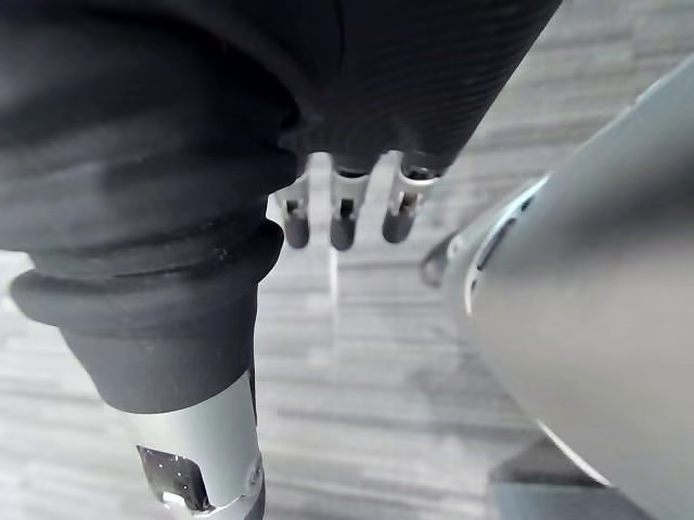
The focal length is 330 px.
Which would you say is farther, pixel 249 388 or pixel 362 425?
pixel 362 425

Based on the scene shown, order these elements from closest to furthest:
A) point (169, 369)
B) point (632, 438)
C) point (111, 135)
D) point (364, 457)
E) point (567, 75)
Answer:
point (111, 135)
point (169, 369)
point (632, 438)
point (567, 75)
point (364, 457)

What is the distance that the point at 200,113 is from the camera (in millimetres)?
44

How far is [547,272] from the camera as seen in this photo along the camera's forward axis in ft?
0.36

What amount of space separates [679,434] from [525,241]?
0.08 metres

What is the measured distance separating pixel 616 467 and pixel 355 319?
54.4 centimetres

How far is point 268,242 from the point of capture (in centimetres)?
6.7

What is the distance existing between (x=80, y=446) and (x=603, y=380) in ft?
3.88

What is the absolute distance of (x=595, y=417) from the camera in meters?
0.10

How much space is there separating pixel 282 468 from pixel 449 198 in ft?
2.12

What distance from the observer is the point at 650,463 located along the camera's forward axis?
84mm

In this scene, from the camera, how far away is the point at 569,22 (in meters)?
0.52

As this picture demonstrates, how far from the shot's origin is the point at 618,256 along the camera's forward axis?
0.09 meters

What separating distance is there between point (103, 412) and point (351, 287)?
2.420ft

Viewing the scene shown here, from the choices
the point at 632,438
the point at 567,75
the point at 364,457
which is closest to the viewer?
the point at 632,438

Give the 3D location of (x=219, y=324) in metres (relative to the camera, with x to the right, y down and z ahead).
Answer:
(-0.024, 0.010, 0.065)

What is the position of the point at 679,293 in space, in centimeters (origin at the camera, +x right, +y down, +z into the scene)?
(7.6, 0.4, 7.2)

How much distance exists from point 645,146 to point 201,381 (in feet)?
0.41

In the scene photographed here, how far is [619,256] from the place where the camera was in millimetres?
85

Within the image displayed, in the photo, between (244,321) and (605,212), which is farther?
(605,212)

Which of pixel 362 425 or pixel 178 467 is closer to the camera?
pixel 178 467

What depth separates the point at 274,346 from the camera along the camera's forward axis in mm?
688

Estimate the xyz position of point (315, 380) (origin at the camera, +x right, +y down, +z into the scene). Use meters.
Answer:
(-0.047, 0.217, 0.667)
